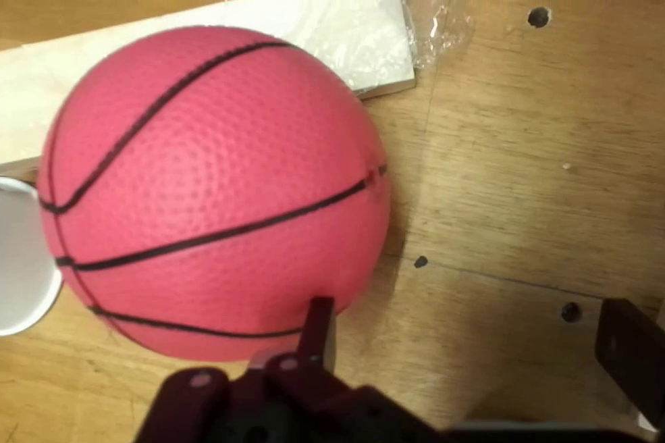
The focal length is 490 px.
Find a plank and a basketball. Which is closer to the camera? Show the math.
Plank: pixel (17, 82), depth ~ 23.3 cm
Basketball: pixel (215, 190), depth ~ 13.0 cm
Depths: 13.0 < 23.3
Answer: basketball
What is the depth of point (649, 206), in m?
0.211
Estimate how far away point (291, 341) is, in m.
0.163
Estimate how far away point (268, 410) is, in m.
0.111
